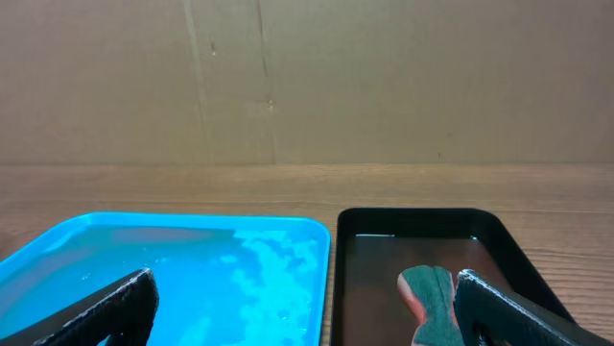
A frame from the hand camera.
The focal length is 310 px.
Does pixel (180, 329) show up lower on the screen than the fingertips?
Yes.

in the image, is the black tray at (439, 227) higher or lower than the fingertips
Higher.

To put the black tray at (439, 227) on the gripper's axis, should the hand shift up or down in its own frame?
Down.

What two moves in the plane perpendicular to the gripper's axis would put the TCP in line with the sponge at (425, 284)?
Right: 11.7cm / down: 15.3cm.

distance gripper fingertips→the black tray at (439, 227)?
About 34.9cm.

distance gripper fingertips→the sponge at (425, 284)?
About 24.8cm.

